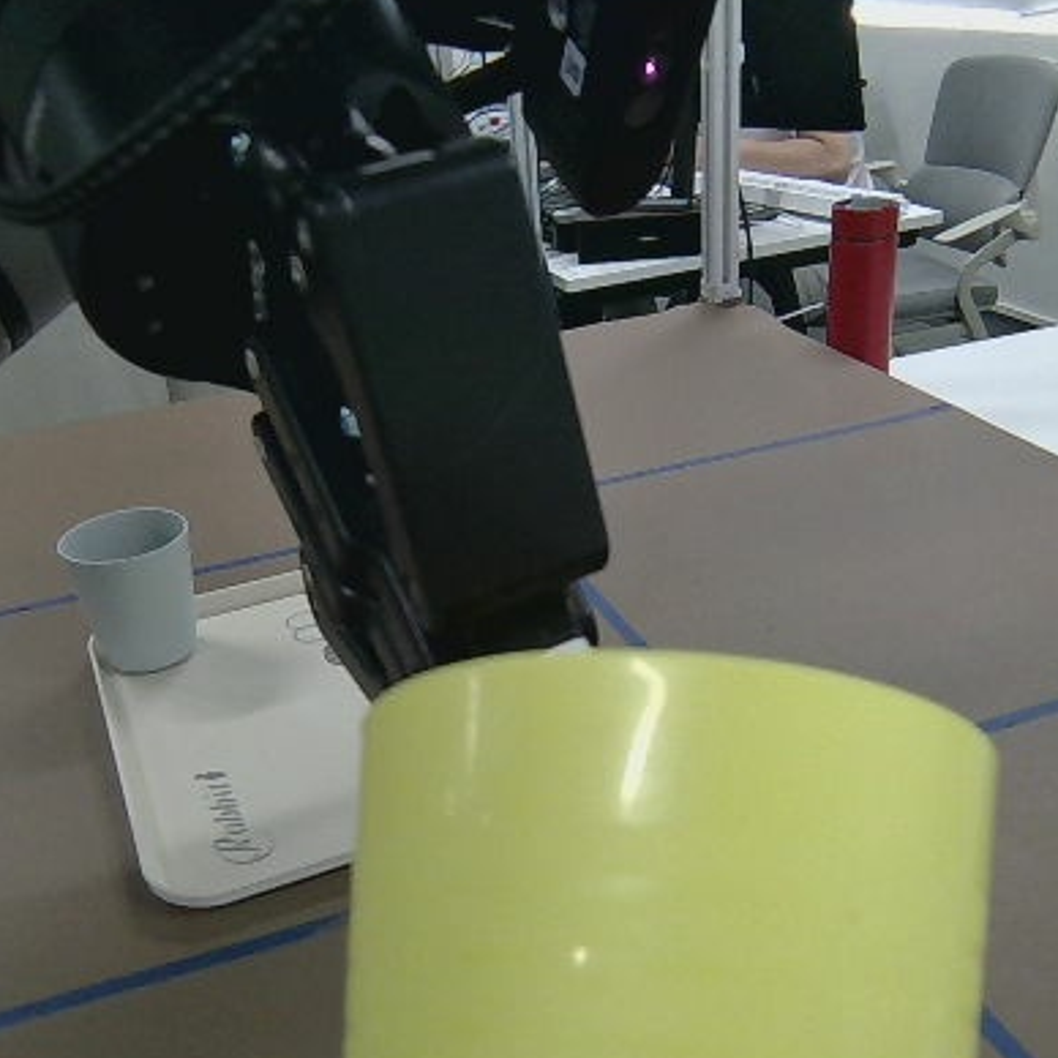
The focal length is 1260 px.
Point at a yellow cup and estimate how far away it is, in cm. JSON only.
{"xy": [669, 890], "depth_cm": 9.1}
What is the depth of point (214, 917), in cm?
58.5
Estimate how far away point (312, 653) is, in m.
0.788
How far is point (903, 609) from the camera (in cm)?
77.9
